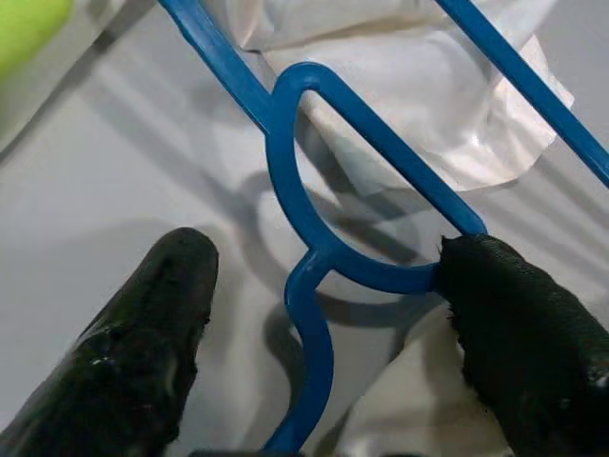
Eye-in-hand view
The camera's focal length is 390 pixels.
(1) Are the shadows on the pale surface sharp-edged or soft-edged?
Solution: The shadows are soft-edged.
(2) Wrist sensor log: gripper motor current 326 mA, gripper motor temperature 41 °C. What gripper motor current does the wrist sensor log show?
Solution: The log shows a gripper motor current of 326 mA.
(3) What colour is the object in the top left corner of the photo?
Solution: It is a bright yellow-green.
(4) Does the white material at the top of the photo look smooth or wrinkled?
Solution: It looks wrinkled, with creases and folds.
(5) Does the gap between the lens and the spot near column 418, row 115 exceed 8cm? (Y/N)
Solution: Y.
